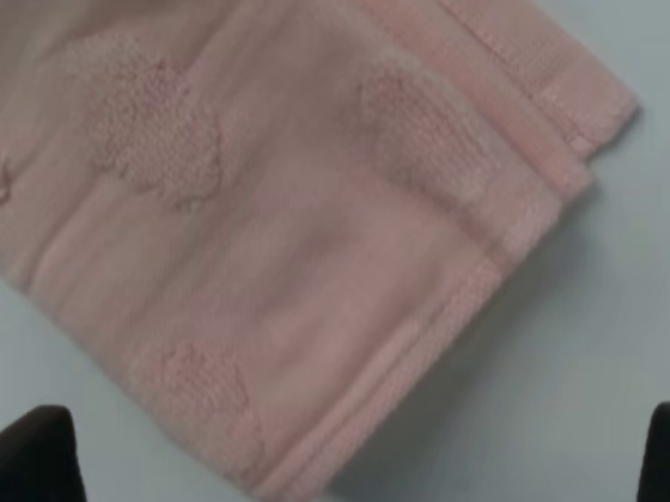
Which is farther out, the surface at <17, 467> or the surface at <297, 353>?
The surface at <297, 353>.
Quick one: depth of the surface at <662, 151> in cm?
Around 18.0 centimetres.
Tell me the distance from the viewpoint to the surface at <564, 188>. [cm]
Around 17.7 centimetres.
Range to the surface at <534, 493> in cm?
Around 20.1 centimetres.
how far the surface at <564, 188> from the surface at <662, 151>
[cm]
Around 2.7 centimetres.
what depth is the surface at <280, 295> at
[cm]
Around 17.5 centimetres.
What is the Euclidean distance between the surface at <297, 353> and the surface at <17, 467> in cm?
Around 7.7 centimetres.
